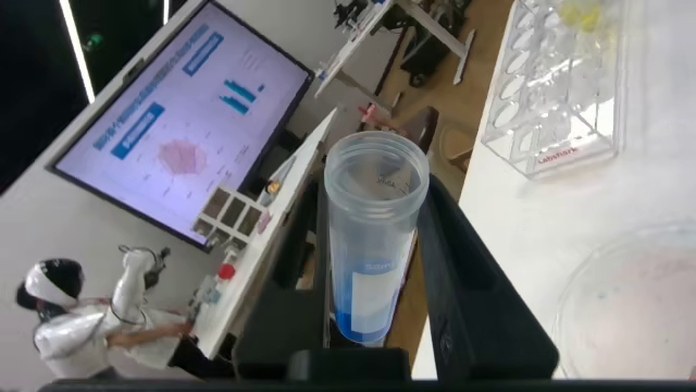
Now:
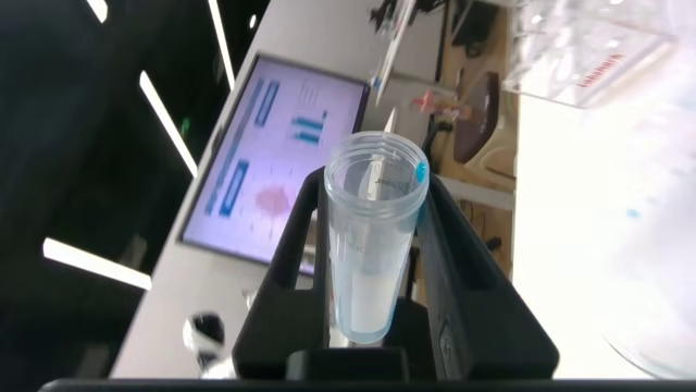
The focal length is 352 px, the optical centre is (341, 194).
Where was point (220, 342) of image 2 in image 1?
[73, 296]
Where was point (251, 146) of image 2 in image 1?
[171, 92]
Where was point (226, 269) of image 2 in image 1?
[102, 215]
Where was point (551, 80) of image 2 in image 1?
[518, 148]
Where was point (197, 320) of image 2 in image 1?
[50, 265]
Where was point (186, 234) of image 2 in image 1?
[61, 164]
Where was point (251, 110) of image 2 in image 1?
[183, 54]
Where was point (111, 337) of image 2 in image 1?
out of view
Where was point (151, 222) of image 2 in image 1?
[16, 137]
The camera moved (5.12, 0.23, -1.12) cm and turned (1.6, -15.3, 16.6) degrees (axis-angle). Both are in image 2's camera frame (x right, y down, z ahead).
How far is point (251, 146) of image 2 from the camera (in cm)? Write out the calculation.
In image 1: (171, 92)
Lens distortion: small
Without the rotation = (171, 92) rotated by (-1.6, 15.3, -16.6) degrees = (258, 146)
Disparity in x = 258 - 251 = 7 px, too small to triangulate
Depth by eye ~ 306.9 cm
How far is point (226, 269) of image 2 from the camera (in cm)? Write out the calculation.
In image 1: (102, 215)
Lens distortion: small
Without the rotation = (102, 215) rotated by (-1.6, 15.3, -16.6) degrees = (234, 269)
Disparity in x = 234 - 226 = 8 px, too small to triangulate
Depth by eye ~ 291.6 cm
